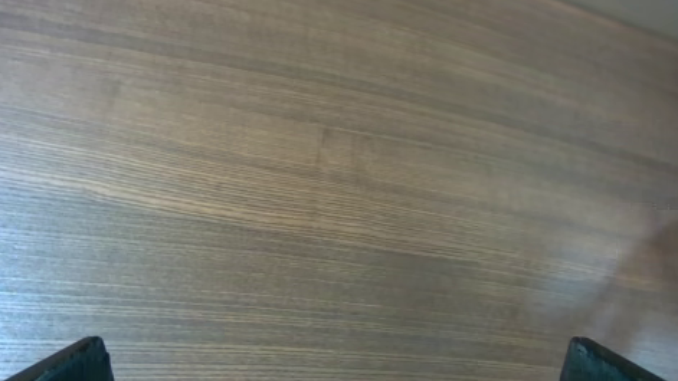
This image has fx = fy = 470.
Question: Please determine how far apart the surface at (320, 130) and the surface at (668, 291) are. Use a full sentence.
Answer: The straight-line distance between the surface at (320, 130) and the surface at (668, 291) is 37.7 centimetres.

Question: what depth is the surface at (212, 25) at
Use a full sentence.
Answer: In this image, the depth of the surface at (212, 25) is roughly 40.8 centimetres.

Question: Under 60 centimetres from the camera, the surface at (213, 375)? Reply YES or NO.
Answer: YES

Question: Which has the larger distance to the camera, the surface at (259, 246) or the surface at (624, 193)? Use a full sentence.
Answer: From the camera's viewpoint, the farther of the surface at (259, 246) and the surface at (624, 193) is the surface at (624, 193).

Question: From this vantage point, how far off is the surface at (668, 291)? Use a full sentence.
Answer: The camera sees the surface at (668, 291) at a depth of 45.4 centimetres.

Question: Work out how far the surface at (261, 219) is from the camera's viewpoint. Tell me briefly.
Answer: The surface at (261, 219) sits 34.8 centimetres from the camera.

